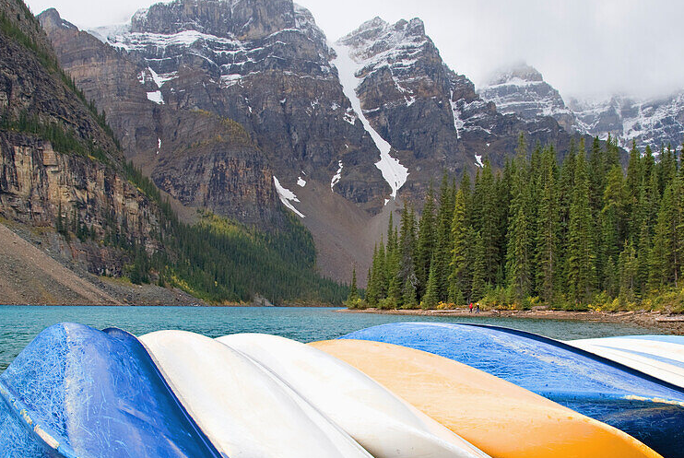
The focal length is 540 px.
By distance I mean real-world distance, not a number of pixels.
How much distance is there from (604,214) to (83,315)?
50326 millimetres

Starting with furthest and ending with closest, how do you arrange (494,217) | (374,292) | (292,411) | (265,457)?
(374,292) > (494,217) > (292,411) > (265,457)

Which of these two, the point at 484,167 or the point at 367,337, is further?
the point at 484,167

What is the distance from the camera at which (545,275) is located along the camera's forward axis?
50178 mm

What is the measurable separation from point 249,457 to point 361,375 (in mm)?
1270

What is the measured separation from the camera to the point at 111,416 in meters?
2.47

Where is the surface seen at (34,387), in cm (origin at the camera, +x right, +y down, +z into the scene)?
(-162, 85, 291)

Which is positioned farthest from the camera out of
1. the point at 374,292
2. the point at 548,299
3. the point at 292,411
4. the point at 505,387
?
the point at 374,292

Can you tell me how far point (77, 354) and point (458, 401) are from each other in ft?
7.40

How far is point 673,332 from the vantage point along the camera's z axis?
25.9 meters

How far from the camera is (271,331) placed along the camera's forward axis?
104 feet

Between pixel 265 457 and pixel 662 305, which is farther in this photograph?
pixel 662 305

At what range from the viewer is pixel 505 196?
61029mm

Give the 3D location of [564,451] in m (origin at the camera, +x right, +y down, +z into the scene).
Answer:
(1.14, 1.14, 2.61)

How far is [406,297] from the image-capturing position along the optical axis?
205 feet

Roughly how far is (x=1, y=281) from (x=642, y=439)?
244 feet

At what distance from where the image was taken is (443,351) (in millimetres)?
4436

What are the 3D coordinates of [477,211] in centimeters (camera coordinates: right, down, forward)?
(1551, -192, 6046)

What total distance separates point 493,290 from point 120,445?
5378 centimetres

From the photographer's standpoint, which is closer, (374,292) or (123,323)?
(123,323)

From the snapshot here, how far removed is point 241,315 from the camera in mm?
63564

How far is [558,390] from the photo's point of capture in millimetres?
3329

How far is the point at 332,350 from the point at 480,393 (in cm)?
168
